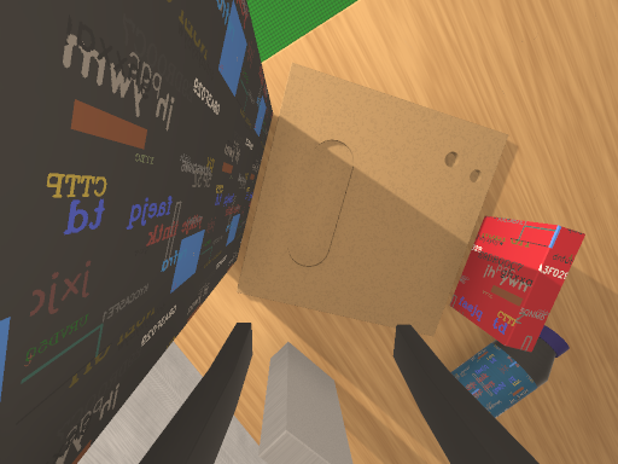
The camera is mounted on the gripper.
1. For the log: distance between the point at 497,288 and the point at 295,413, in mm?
194
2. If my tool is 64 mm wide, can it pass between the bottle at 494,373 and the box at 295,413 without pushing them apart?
Yes
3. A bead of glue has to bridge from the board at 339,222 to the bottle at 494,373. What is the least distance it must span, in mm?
44
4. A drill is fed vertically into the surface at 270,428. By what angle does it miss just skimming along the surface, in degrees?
0
